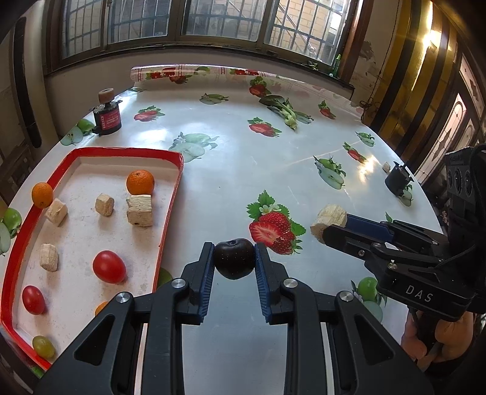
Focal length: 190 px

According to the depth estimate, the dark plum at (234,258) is 11.1 centimeters from the camera.
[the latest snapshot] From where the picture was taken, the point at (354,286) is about 18.3 centimeters away.
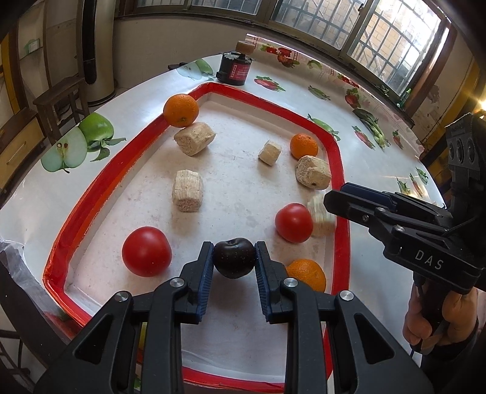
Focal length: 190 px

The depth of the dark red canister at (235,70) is 29.1 centimeters.
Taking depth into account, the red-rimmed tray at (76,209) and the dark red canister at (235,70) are 33.5 centimeters apart.
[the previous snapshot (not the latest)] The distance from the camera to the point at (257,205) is 24.5 centimeters.
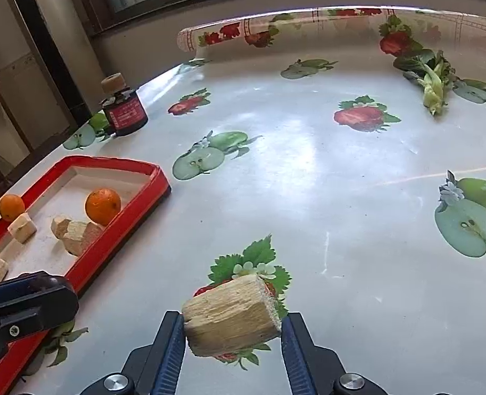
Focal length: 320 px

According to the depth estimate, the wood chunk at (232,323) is 11.2 centimeters from the camera.
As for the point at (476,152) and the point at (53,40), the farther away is the point at (53,40).
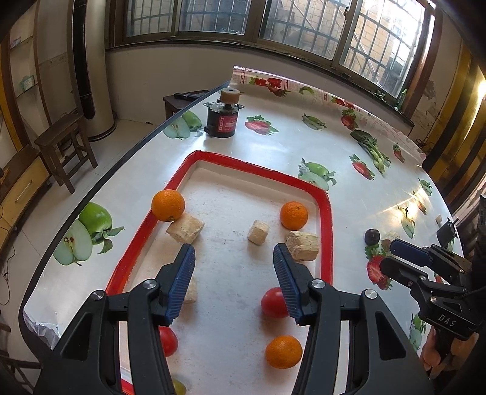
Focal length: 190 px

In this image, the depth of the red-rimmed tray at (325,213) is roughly 23.9 centimeters.
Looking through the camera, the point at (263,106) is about 48.6 centimeters away.
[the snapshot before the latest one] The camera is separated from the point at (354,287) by 18.9 centimeters.
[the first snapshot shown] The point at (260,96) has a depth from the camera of 54.0 centimeters.
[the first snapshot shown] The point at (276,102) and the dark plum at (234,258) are 50.6 centimeters apart.
